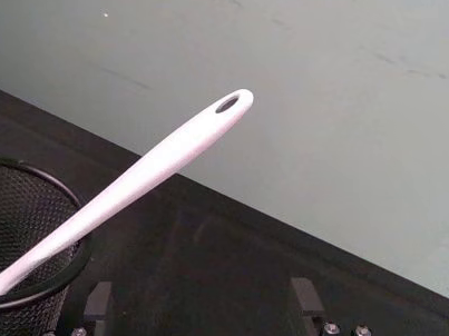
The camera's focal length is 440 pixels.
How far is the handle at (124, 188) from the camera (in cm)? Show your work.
Physical span ≈ 12.8 cm
Edges: (0, 282), (251, 94)
Span in pixels = √((251 − 0)² + (282 − 94)²) = 314 px
Distance = focal length × physical span / span in pixels = 440 × 12.8 / 314 = 17.9 cm
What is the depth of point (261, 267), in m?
0.35
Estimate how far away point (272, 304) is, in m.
0.32
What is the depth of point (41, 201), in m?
0.21
